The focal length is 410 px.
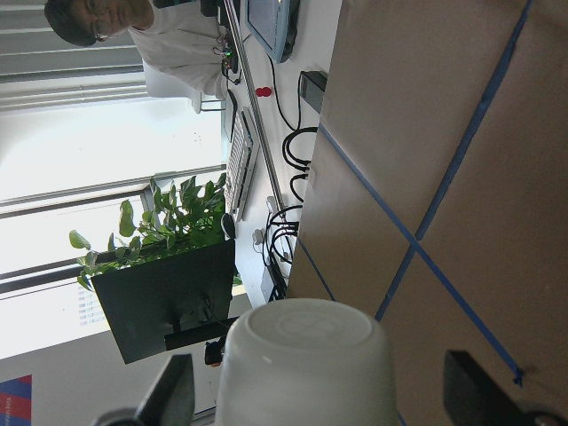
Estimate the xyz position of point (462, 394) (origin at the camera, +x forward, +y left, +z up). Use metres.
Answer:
(0.129, -0.056, -0.057)

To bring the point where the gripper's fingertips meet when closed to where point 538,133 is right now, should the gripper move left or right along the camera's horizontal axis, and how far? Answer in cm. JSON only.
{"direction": "right", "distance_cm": 16.7}

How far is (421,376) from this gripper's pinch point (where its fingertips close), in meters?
0.382

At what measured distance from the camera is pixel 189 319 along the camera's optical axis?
111.9 centimetres

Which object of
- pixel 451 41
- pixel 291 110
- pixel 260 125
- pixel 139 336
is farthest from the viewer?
pixel 139 336

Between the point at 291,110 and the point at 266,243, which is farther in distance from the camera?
the point at 266,243

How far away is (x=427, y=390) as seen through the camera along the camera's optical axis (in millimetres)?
480

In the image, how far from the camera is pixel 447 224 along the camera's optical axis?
0.395 metres

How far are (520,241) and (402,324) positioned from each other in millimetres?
214

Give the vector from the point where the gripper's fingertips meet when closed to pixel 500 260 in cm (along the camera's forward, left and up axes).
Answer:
(18.4, -16.8, 1.8)

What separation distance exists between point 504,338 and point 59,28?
1.474 metres

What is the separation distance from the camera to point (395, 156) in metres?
0.447

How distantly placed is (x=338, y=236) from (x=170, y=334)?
654mm

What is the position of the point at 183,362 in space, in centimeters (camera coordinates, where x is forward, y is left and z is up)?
(13.6, 3.4, -4.9)

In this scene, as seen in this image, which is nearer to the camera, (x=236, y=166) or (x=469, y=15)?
(x=469, y=15)

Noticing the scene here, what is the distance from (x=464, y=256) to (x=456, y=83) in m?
0.155

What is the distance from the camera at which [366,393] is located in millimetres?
129

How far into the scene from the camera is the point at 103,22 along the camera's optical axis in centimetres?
131.1

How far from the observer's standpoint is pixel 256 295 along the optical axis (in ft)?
4.695

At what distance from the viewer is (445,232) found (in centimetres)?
39.8

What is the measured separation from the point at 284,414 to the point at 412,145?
34.7 cm

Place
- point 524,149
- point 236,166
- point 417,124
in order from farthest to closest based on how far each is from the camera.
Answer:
point 236,166, point 417,124, point 524,149

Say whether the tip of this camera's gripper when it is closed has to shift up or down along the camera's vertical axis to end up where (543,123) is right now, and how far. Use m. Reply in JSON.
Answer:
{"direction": "up", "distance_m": 0.120}

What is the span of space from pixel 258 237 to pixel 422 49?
0.893 m

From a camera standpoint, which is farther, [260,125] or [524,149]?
[260,125]

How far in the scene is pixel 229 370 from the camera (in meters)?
0.137

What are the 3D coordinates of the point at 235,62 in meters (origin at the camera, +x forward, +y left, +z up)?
(1.116, 0.136, 0.407)
